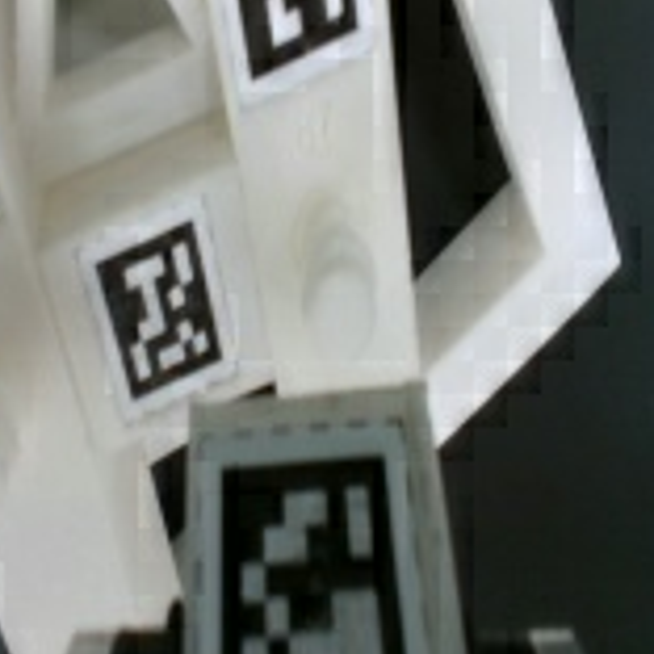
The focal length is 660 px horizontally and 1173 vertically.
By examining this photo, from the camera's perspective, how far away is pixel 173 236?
127 mm

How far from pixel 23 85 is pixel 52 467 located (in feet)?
0.150

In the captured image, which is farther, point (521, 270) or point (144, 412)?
point (521, 270)

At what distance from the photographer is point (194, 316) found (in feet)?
0.436

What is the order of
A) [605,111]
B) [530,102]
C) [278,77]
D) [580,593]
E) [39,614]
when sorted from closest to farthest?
1. [278,77]
2. [39,614]
3. [530,102]
4. [605,111]
5. [580,593]

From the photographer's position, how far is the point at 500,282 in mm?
238

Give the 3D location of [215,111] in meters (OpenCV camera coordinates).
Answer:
(-0.022, -0.024, 0.127)

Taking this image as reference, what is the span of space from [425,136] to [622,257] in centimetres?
9.2

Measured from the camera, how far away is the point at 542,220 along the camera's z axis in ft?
0.747

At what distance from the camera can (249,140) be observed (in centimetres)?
12.2

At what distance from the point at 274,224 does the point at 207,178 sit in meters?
0.014

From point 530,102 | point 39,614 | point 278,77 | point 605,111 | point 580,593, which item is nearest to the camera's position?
point 278,77

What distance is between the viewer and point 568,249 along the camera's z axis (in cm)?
23.2

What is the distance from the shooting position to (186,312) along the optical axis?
13.2 centimetres

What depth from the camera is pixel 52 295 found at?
0.414 ft

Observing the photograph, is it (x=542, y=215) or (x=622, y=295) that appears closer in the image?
(x=542, y=215)

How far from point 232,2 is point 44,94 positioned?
0.040 meters

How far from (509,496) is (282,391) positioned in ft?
0.636

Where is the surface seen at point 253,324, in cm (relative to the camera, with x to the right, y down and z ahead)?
(-1.5, 0.0, 13.5)

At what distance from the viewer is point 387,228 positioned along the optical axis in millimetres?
132

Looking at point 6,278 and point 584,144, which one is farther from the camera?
point 584,144

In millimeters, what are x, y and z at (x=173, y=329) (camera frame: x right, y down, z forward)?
(-31, 0, 133)
